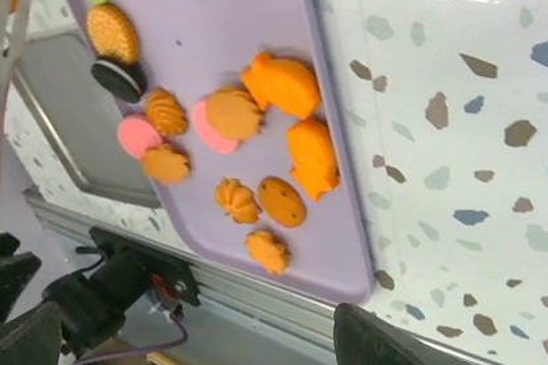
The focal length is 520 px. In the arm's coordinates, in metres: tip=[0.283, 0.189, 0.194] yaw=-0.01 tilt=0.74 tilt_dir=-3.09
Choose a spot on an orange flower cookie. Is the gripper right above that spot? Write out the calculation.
Orange flower cookie: at (268, 251)
Going straight down, the gripper lands at: (472, 47)
Gap right in the picture ~ -0.081 m
Gap up in the picture ~ -0.213 m
Picture right, in the arm's axes = (cos(yaw), sin(yaw)) = (cos(-0.01), sin(-0.01)) = (1.000, -0.010)
Picture up, in the arm's axes = (-sin(yaw), cos(yaw)) = (0.010, 1.000)
Move = gap right * picture right + gap up * picture up = -0.081 * (1.000, -0.010) + (-0.213) * (0.010, 1.000) = (-0.083, -0.212) m
Goal = tip + move = (0.283, 0.189) + (-0.083, -0.212) = (0.200, -0.023) m
Length of the move = sqrt((-0.083)**2 + (-0.212)**2) = 0.228 m
Lined up (within 0.02 m)? 0.228 >= 0.02, so no
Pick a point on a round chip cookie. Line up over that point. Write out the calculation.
Round chip cookie: at (113, 33)
Going straight down, the gripper lands at: (472, 47)
Gap right in the picture ~ -0.239 m
Gap up in the picture ~ -0.079 m, after correcting for the viewing angle (in raw pixels, the point is above the landing spot)
Picture right, in the arm's axes = (cos(yaw), sin(yaw)) = (cos(-0.01), sin(-0.01)) = (1.000, -0.010)
Picture up, in the arm's axes = (-sin(yaw), cos(yaw)) = (0.010, 1.000)
Move = gap right * picture right + gap up * picture up = -0.239 * (1.000, -0.010) + (-0.079) * (0.010, 1.000) = (-0.240, -0.077) m
Goal = tip + move = (0.283, 0.189) + (-0.240, -0.077) = (0.043, 0.112) m
Length of the move = sqrt((-0.240)**2 + (-0.077)**2) = 0.252 m
Lined up before the move (within 0.02 m)? 0.252 >= 0.02, so no
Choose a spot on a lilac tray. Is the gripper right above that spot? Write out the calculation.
Lilac tray: at (204, 28)
Going straight down, the gripper lands at: (472, 47)
Gap right in the picture ~ -0.158 m
Gap up in the picture ~ -0.050 m, after correcting for the viewing angle (in raw pixels, the point is above the landing spot)
Picture right, in the arm's axes = (cos(yaw), sin(yaw)) = (cos(-0.01), sin(-0.01)) = (1.000, -0.010)
Picture up, in the arm's axes = (-sin(yaw), cos(yaw)) = (0.010, 1.000)
Move = gap right * picture right + gap up * picture up = -0.158 * (1.000, -0.010) + (-0.050) * (0.010, 1.000) = (-0.159, -0.048) m
Goal = tip + move = (0.283, 0.189) + (-0.159, -0.048) = (0.124, 0.141) m
Length of the move = sqrt((-0.159)**2 + (-0.048)**2) = 0.166 m
Lined up (within 0.02 m)? 0.166 >= 0.02, so no
